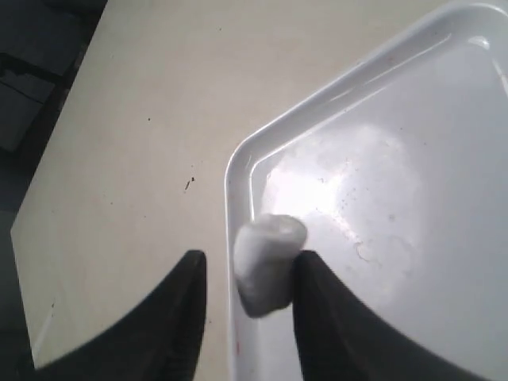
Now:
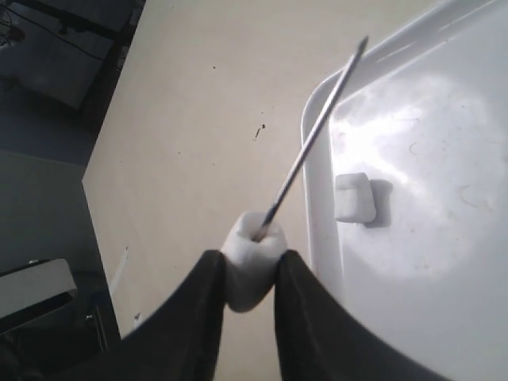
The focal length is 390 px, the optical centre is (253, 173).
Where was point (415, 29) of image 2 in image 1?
[319, 99]
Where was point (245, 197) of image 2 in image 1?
[174, 250]
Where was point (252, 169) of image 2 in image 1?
[181, 221]
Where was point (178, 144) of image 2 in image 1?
[112, 194]
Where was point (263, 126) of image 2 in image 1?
[192, 179]
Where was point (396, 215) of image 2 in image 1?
hidden
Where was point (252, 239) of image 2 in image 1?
moved
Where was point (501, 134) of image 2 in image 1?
[387, 196]
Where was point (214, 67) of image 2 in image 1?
[149, 119]
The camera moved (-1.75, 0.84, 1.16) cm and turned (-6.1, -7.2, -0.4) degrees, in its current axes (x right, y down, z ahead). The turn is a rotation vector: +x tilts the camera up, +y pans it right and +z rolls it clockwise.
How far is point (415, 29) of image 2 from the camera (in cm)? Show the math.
In image 1: (319, 99)
Lens distortion: small
Corrected for the turn = (319, 99) rotated by (6.1, 7.2, 0.4) degrees = (374, 53)
Parallax in x = 374 − 415 = -41 px
Pixels from centre = 374 − 253 = 121 px
Depth = (focal length × move right − pixels from centre × move ahead) / parallax = (390 × (-1.75) − 121 × 1.16) / (-41) = (-682.5 − 140.36) / (-41) = -822.86 / (-41) = 20.1 cm
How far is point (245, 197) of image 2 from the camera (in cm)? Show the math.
In image 1: (174, 250)
Lens distortion: small
Corrected for the turn = (174, 250) rotated by (6.1, 7.2, 0.4) degrees = (224, 206)
Parallax in x = 224 − 245 = -21 px
Pixels from centre = 224 − 253 = -29 px
Depth = (focal length × move right − pixels from centre × move ahead) / parallax = (390 × (-1.75) − (-29) × 1.16) / (-21) = (-682.5 − (-33.64)) / (-21) = -648.86 / (-21) = 30.9 cm
